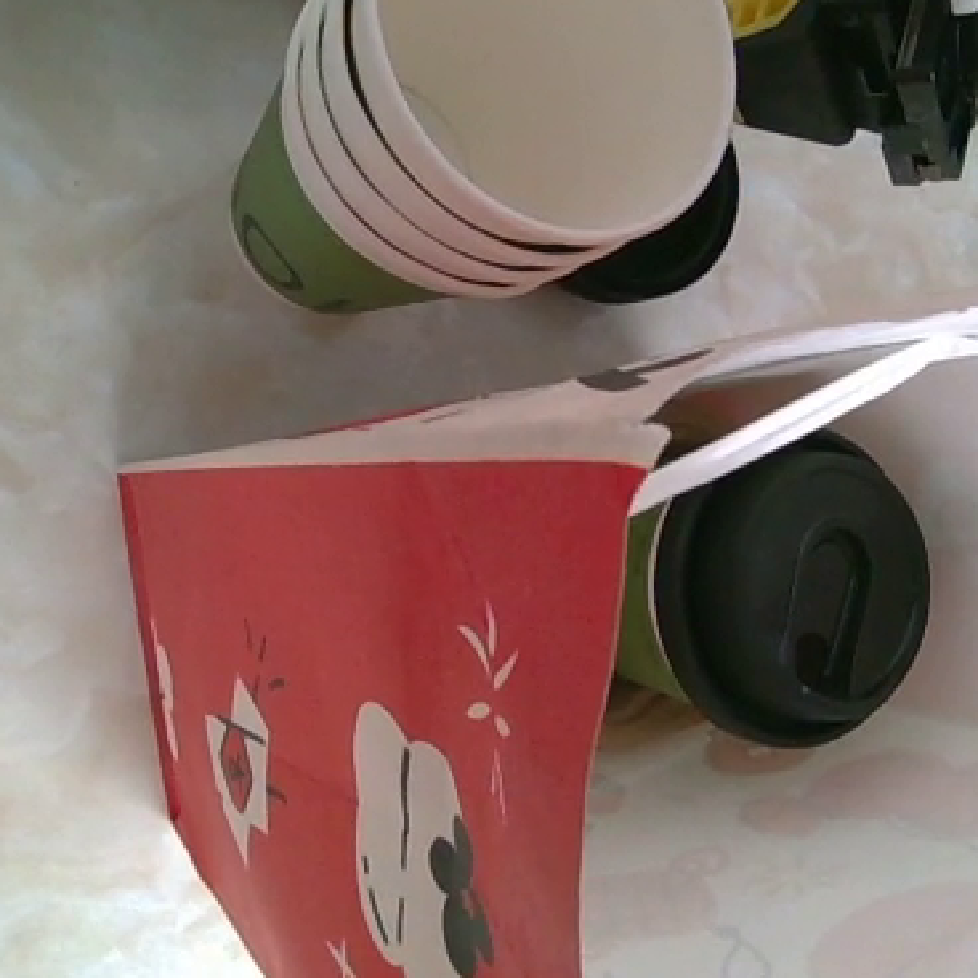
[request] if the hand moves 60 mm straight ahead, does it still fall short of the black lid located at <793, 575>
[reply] yes
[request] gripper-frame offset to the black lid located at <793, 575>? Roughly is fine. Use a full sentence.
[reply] Shift 8 cm to the right, 8 cm down and 16 cm forward.
